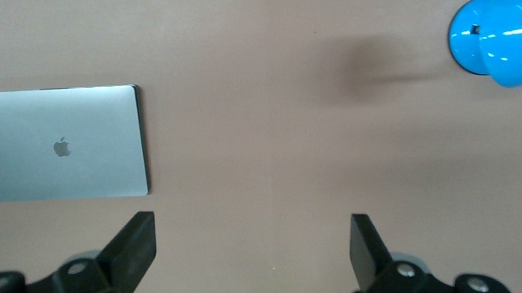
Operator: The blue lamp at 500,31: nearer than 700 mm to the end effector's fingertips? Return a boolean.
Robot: true
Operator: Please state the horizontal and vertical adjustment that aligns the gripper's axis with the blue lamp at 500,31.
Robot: 260 mm to the right, 111 mm up
